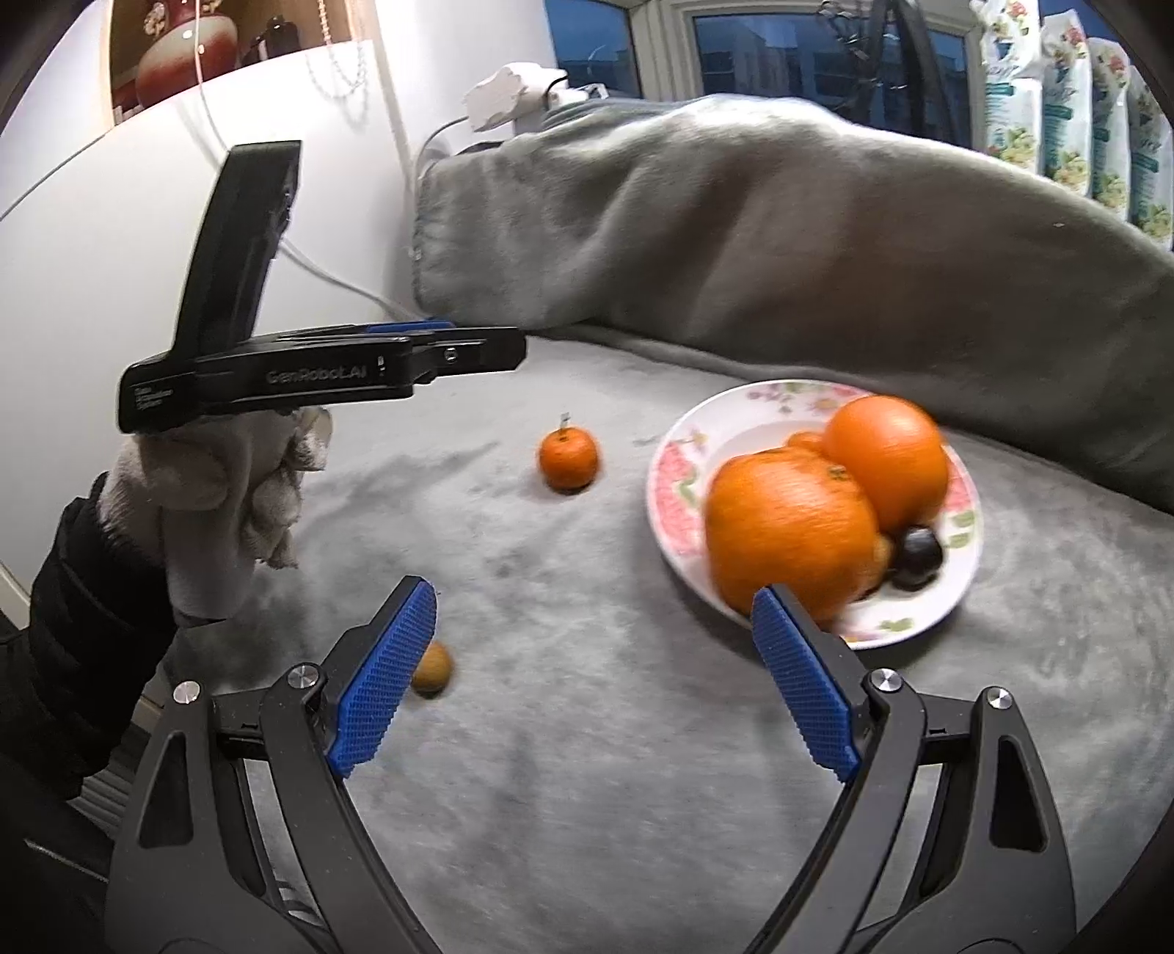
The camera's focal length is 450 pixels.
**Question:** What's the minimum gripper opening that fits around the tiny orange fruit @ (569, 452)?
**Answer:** 3.7 cm

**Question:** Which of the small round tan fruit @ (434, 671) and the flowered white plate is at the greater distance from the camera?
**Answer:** The flowered white plate

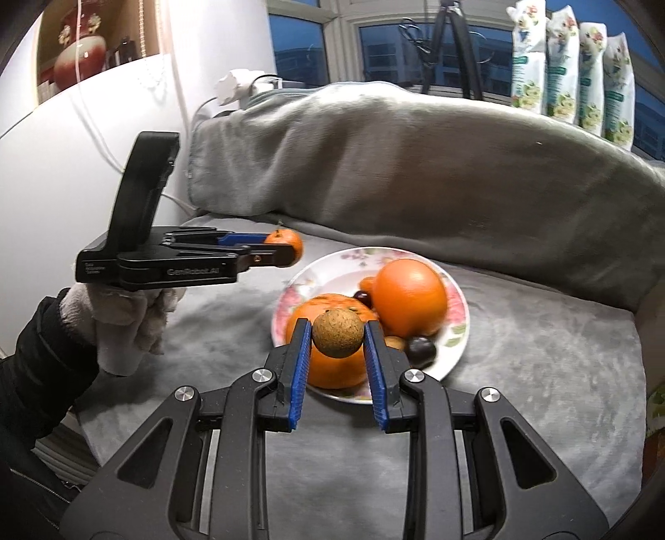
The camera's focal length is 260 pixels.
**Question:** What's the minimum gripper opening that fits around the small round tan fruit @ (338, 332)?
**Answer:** 2.3 cm

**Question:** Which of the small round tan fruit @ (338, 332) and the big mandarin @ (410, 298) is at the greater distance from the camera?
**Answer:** The big mandarin

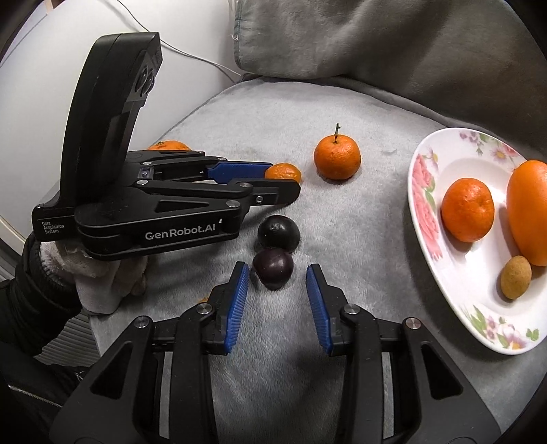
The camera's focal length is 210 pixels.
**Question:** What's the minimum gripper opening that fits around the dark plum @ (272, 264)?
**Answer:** 2.2 cm

